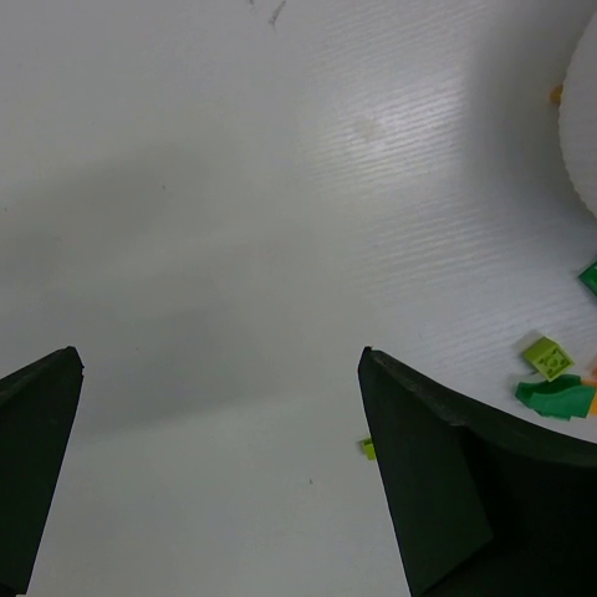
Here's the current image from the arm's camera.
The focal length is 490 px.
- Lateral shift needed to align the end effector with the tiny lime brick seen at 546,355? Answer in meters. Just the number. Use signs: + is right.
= 0.172
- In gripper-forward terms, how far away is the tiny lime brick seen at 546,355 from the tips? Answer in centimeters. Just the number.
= 6.1
